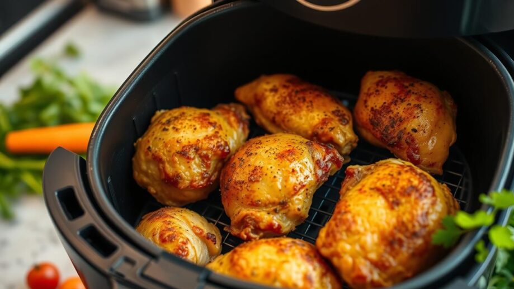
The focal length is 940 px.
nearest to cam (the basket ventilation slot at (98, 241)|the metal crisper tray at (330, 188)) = the basket ventilation slot
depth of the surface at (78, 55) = 1008 mm
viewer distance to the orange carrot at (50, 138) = 872 mm
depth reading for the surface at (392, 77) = 635 mm
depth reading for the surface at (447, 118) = 614 mm
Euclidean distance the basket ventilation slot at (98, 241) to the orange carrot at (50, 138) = 374 mm
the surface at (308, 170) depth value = 585 mm
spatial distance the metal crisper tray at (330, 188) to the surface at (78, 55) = 473 mm
